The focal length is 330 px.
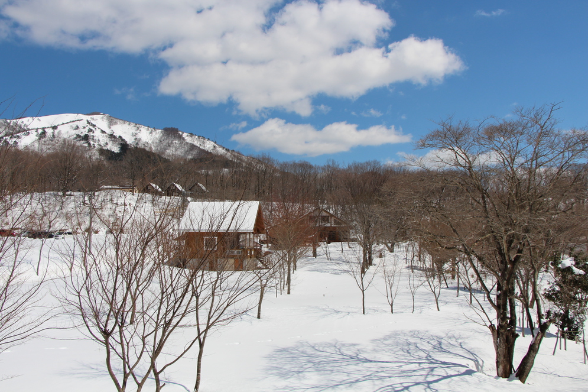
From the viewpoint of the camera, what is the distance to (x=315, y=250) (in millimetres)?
37344

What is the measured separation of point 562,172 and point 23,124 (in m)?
10.6

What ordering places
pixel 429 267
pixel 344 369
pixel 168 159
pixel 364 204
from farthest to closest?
1. pixel 364 204
2. pixel 429 267
3. pixel 344 369
4. pixel 168 159

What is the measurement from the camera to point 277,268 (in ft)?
21.8

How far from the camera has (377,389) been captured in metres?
8.01

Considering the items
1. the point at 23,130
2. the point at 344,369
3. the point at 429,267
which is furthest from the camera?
the point at 429,267

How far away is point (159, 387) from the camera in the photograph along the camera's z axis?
4.34 metres

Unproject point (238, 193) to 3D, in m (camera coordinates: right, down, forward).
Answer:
(-0.85, -0.05, 5.01)

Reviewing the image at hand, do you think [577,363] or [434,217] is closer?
[434,217]

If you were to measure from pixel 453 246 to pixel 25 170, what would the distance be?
9553 mm

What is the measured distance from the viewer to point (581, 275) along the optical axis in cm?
1150

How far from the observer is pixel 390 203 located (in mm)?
9078

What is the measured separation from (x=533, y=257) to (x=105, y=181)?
1010cm

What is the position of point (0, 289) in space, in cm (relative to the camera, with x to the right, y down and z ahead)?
(-397, 126, 443)

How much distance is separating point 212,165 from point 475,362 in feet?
33.1

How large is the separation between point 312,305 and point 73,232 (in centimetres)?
1687

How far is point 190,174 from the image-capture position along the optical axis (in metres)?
5.36

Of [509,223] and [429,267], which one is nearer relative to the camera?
[509,223]

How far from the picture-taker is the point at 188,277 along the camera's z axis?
4.71m

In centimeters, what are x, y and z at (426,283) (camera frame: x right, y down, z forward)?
(1131, 744, 2780)

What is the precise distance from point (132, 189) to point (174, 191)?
0.69 meters

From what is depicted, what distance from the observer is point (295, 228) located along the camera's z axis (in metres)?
21.9

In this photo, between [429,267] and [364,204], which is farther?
[364,204]
